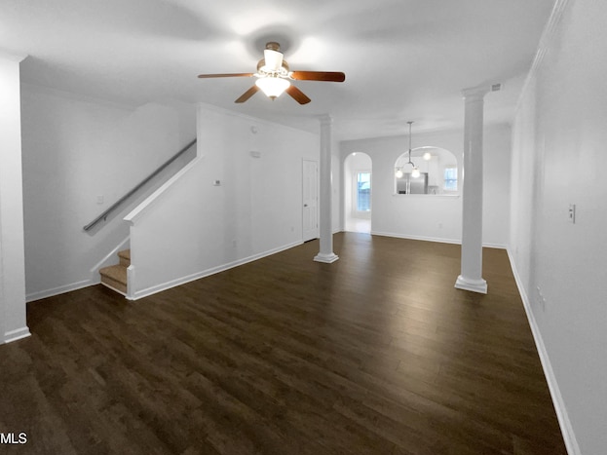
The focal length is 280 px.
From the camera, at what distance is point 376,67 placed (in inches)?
118

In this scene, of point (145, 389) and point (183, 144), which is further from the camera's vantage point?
point (183, 144)

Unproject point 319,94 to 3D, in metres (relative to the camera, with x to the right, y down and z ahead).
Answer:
(0.21, -1.83, 3.89)

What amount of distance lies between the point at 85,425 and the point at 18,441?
32 cm

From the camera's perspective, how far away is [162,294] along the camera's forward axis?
3.73 metres

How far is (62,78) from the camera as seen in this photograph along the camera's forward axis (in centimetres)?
325

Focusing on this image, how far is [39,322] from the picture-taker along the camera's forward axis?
2.98 meters

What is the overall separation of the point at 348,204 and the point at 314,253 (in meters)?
6.54

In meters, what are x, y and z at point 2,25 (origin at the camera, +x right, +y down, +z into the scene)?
(-2.32, -1.56, 2.17)

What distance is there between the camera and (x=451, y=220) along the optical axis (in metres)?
6.89

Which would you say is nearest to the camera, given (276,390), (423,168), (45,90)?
(276,390)

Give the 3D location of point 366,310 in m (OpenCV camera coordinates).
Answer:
(0.72, 0.94, 3.22)

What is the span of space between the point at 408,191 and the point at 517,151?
5.71m

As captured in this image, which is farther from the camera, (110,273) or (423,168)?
(423,168)

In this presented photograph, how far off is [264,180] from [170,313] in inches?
123

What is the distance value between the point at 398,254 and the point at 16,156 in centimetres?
570

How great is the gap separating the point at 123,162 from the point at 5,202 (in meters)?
1.93

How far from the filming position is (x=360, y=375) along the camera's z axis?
6.94 feet

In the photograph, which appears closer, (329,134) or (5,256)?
(5,256)

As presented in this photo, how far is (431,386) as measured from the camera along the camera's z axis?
198cm

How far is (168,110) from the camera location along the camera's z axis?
4.85m

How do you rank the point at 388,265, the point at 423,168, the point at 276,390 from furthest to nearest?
1. the point at 423,168
2. the point at 388,265
3. the point at 276,390

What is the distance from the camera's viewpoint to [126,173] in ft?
14.5
